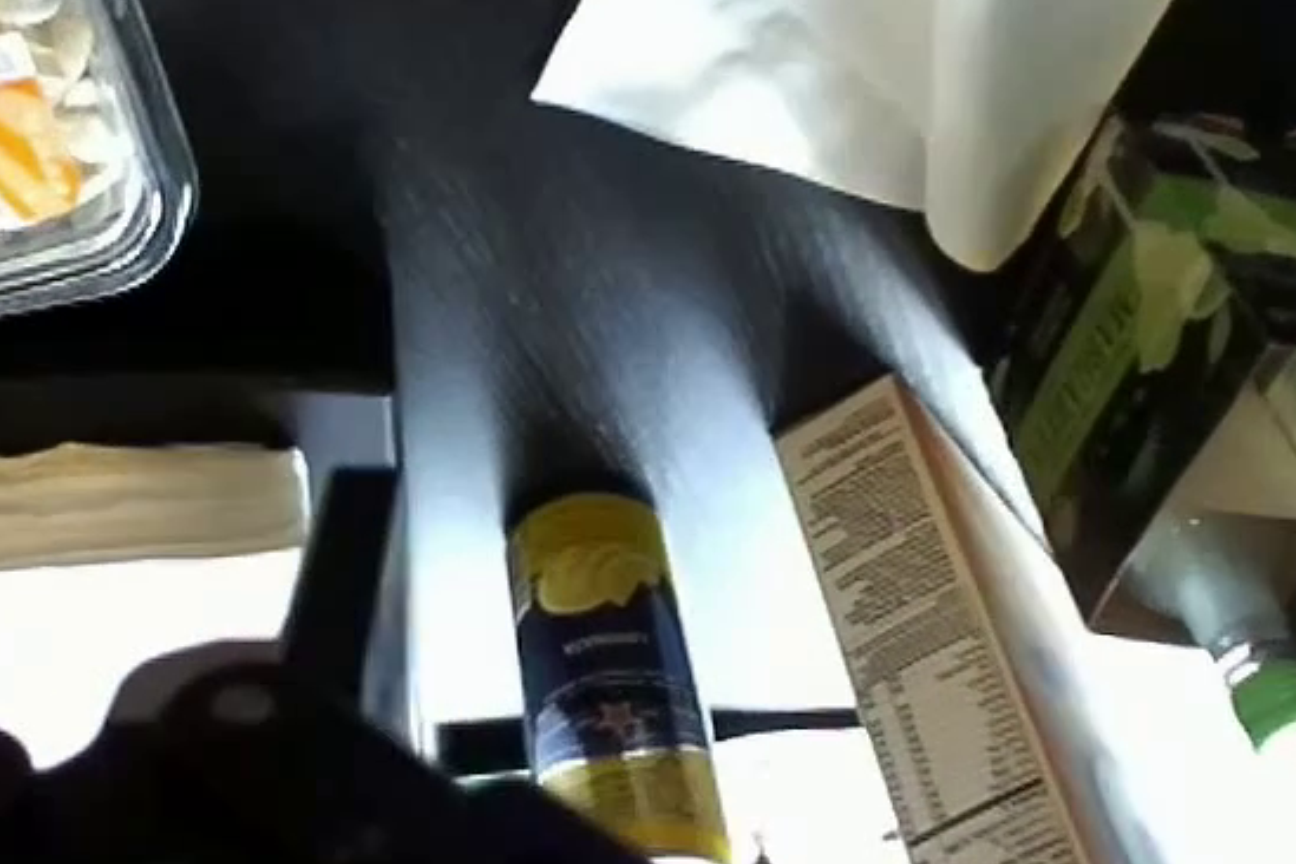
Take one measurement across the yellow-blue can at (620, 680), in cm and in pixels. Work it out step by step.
True size ≈ 5.1 cm
Edge pixels: (526, 699), (690, 667)
Size in pixels = √((690 - 526)² + (699 - 667)²) = 167 px
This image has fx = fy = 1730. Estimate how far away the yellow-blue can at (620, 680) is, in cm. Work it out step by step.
Depth = focal length · true size / size in pixels = 1730 · 5.1 / 167 = 52.8 cm
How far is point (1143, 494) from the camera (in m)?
0.462
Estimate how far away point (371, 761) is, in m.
0.107
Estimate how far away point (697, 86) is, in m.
0.483
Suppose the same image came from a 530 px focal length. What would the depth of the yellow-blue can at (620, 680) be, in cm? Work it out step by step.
Depth = focal length · true size / size in pixels = 530 · 5.1 / 167 = 16.2 cm
